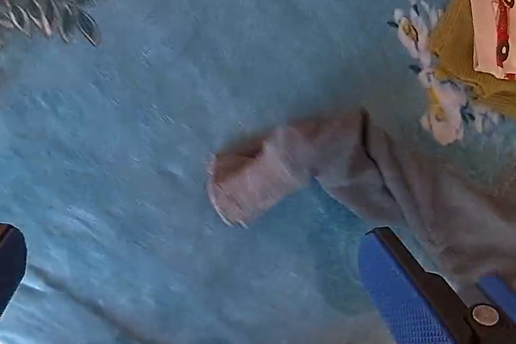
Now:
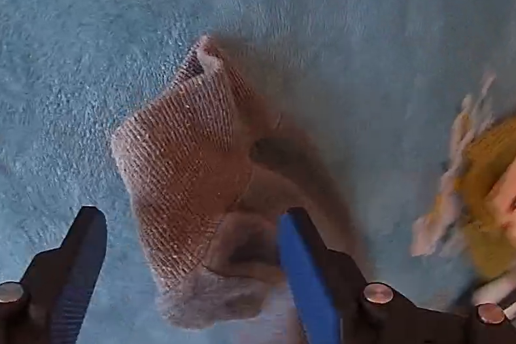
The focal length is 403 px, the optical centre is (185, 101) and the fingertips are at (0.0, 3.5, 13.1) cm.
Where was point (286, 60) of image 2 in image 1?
[226, 83]
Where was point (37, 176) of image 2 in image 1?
[128, 210]
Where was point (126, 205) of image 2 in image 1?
[188, 202]
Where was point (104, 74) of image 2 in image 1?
[133, 143]
